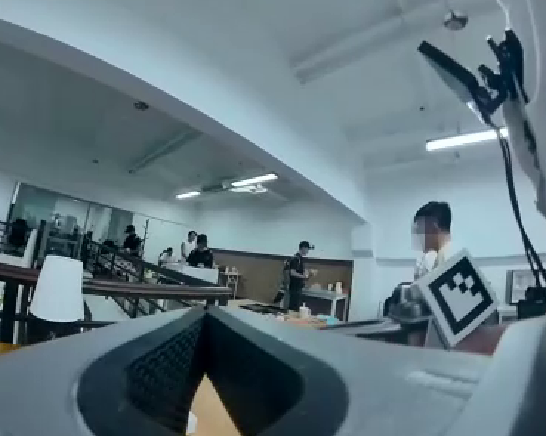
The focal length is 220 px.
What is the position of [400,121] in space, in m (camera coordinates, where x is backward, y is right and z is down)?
(-3.453, 2.146, -1.495)

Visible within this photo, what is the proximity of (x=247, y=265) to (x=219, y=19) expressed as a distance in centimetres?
519.3

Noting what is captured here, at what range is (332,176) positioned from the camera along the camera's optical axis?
3078 mm

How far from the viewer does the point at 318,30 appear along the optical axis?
207.4 centimetres

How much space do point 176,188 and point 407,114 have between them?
5325mm

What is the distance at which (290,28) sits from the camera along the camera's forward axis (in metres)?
2.048

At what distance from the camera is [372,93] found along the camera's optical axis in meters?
2.896

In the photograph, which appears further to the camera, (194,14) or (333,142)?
(333,142)

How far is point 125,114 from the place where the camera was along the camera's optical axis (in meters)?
3.051

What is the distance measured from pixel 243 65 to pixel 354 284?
4.254 metres

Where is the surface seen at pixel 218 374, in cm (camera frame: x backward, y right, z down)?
(-9.6, -2.2, 7.7)

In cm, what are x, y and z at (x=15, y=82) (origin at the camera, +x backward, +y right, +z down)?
(-163.3, -392.7, -219.4)

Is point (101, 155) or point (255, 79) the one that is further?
point (101, 155)

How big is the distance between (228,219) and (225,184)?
136.7cm

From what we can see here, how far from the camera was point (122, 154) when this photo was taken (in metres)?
4.398

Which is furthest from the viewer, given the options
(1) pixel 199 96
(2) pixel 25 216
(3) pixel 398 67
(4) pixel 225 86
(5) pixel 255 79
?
(2) pixel 25 216

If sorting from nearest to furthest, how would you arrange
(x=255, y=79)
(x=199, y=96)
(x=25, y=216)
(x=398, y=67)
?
(x=199, y=96) → (x=255, y=79) → (x=398, y=67) → (x=25, y=216)

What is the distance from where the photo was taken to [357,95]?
9.647 feet

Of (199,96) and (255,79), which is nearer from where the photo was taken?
(199,96)

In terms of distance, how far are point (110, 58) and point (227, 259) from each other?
18.675ft

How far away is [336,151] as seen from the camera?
3344 millimetres

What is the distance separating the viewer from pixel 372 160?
4441 mm

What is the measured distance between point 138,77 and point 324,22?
214.4 cm
